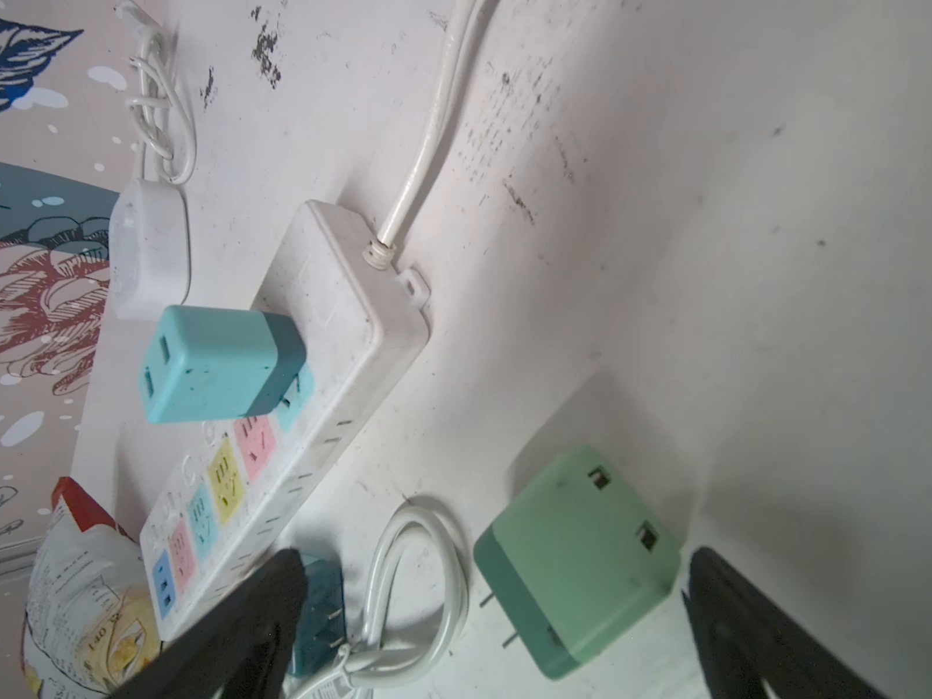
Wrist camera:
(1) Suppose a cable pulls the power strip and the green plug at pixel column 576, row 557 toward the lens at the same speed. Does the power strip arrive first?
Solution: No.
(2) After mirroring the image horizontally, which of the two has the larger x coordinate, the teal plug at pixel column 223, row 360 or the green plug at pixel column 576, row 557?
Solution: The teal plug.
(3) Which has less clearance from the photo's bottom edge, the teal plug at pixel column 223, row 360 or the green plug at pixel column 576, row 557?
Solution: The green plug.
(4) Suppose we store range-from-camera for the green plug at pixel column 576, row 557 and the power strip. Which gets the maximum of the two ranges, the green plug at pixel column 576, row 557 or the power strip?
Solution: The power strip.
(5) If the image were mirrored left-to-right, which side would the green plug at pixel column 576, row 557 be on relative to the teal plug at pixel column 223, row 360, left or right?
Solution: Left.
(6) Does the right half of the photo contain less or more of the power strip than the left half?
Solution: Less.
